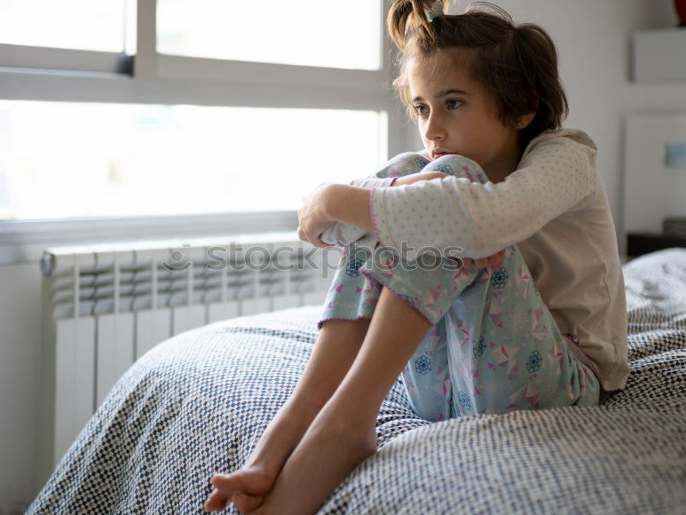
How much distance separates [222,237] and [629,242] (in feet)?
4.82

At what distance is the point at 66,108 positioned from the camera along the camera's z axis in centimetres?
194

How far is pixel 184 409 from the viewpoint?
1.22m

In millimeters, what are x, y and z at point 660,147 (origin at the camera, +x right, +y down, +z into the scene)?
(1053, -364, 2809)

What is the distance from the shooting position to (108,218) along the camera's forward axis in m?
1.95

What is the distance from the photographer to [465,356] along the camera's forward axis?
1.06 meters

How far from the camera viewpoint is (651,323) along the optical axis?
150 centimetres

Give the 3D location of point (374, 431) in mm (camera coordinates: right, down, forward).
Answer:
(39, 210, 1012)

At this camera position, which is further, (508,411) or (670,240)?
(670,240)

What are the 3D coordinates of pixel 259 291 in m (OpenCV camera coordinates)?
(-0.21, 0.09, 2.10)

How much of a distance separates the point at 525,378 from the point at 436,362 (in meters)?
0.13

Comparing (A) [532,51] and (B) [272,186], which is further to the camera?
(B) [272,186]

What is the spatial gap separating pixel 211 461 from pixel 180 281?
904 mm

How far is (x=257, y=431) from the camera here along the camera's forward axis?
110 cm

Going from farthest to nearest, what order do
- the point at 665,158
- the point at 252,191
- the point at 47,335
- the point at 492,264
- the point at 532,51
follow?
the point at 665,158
the point at 252,191
the point at 47,335
the point at 532,51
the point at 492,264

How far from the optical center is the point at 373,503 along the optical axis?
2.96 feet

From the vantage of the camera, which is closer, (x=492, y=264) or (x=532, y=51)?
(x=492, y=264)

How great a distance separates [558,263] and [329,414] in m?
0.41

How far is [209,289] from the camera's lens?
6.66 ft

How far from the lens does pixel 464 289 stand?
104cm

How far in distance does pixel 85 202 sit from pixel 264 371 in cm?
97

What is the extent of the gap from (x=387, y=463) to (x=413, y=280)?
0.70ft

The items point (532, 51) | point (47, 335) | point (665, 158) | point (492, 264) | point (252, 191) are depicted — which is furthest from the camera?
point (665, 158)
